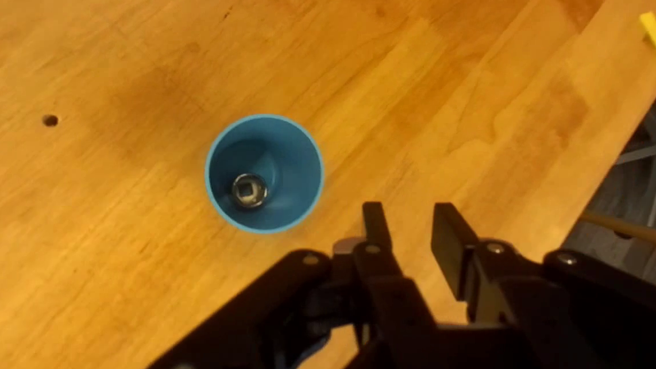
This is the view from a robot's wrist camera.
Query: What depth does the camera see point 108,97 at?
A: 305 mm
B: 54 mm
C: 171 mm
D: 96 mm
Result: A
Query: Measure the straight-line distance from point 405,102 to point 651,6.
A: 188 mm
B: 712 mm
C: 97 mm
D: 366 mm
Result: D
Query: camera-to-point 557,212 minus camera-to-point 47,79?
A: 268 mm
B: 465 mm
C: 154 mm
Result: C
